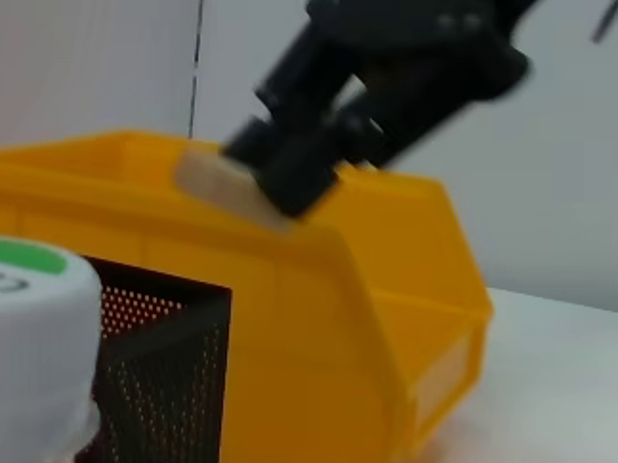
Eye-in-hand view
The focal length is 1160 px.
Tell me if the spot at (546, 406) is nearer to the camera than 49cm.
Nope

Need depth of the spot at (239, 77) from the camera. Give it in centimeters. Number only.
92.8

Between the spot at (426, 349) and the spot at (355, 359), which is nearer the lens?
spot at (355, 359)

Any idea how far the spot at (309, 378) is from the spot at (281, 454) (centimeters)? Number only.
3.9

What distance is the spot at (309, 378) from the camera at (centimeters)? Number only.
47.6

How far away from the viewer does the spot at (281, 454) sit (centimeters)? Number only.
49.1

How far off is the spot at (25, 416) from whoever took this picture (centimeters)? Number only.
12.7

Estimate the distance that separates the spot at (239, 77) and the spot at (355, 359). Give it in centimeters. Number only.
50.1

